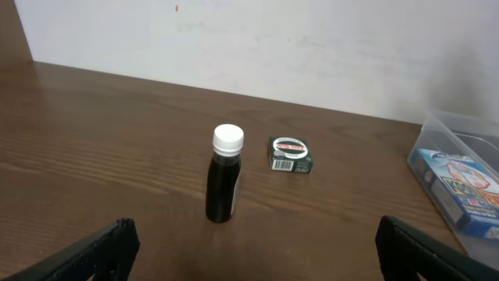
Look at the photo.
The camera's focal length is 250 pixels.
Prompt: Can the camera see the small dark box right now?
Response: yes

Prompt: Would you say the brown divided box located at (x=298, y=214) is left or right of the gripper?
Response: not visible

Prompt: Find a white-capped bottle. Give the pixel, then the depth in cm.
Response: (x=226, y=185), 26.4 cm

